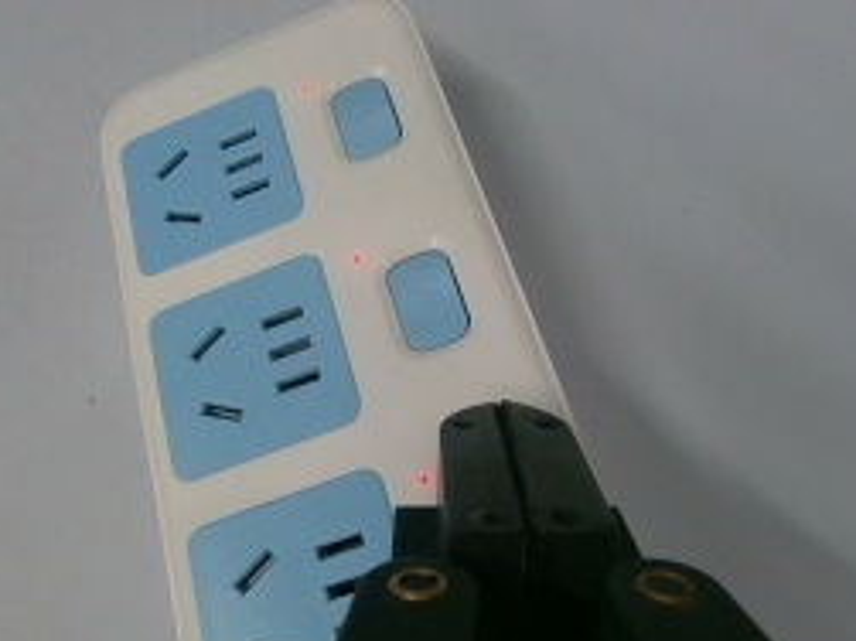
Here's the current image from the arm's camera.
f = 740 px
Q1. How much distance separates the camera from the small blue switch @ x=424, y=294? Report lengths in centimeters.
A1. The camera is separated from the small blue switch @ x=424, y=294 by 13 cm.

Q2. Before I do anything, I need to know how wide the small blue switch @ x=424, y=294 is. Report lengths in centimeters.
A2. The breadth of the small blue switch @ x=424, y=294 is about 1 cm.

